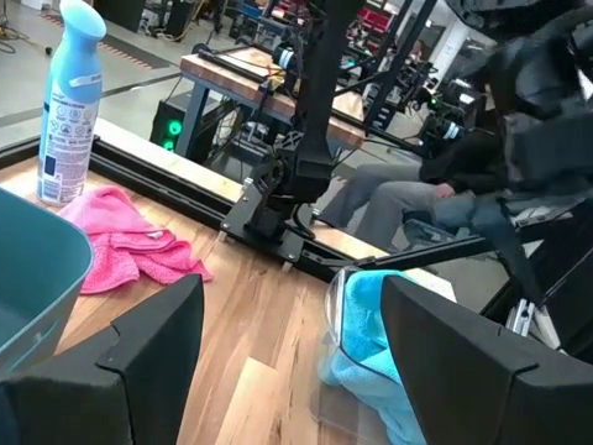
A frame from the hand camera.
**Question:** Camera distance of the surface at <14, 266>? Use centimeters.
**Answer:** Roughly 32.9 centimeters.

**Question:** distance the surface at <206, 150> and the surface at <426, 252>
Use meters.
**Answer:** Roughly 1.943 meters.

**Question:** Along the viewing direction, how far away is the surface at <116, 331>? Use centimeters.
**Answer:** Roughly 6.9 centimeters.

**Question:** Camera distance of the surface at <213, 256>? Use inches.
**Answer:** Roughly 21.9 inches.

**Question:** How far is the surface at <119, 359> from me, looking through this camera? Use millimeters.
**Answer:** Roughly 59 millimeters.

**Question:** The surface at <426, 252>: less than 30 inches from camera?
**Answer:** Yes.

